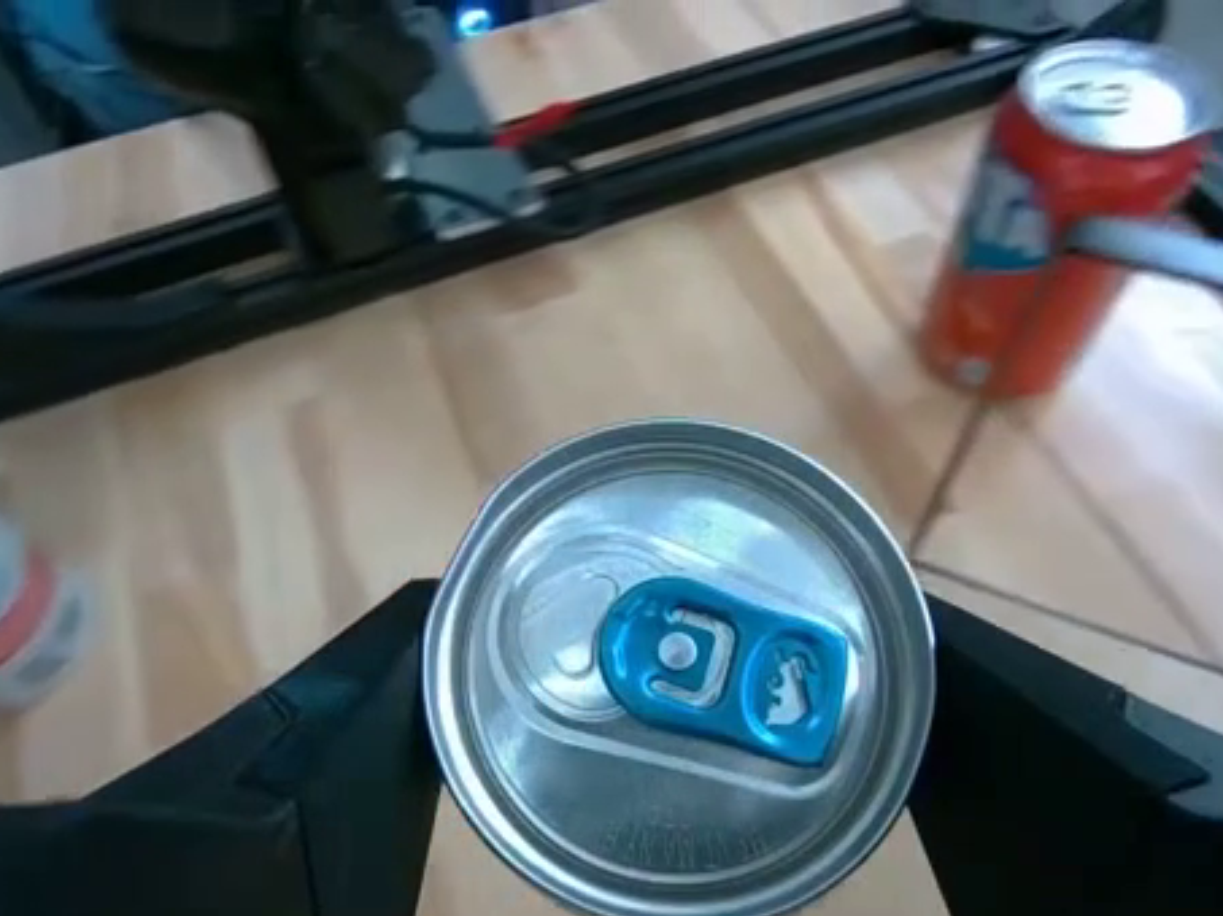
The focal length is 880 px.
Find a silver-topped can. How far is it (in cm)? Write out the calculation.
Pixel: (676, 652)
Endpoints: (439, 596), (918, 756)
Apparent size = √((918 − 439)² + (756 − 596)²) = 505 px
Real size ≈ 5.0 cm
Depth = focal length × real size / apparent size = 880 × 5.0 / 505 = 8.7 cm
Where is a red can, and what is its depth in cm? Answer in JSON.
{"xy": [1097, 147], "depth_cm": 26.8}
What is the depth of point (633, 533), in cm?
9.4
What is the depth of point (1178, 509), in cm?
33.2
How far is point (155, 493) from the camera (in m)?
0.367
